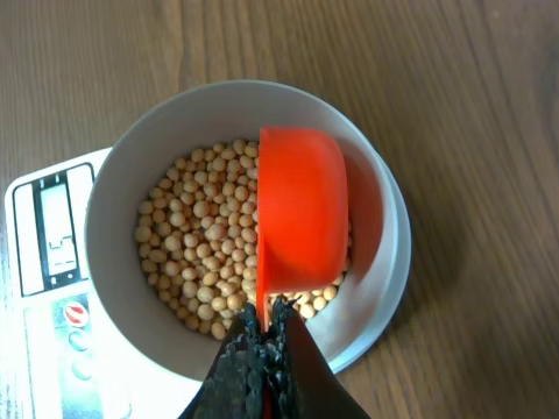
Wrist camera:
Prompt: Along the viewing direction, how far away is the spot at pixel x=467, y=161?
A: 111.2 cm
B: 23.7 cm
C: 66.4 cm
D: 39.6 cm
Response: B: 23.7 cm

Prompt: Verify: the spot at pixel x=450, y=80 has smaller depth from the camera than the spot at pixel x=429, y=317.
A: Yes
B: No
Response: B: No

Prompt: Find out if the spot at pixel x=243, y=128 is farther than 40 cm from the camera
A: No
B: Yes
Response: A: No

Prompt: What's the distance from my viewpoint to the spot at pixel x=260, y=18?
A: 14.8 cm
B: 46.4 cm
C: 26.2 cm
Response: C: 26.2 cm

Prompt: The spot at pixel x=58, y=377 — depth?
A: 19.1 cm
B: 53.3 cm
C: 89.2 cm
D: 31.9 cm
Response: A: 19.1 cm

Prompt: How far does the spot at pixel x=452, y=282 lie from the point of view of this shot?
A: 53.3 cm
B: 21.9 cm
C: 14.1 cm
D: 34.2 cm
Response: B: 21.9 cm

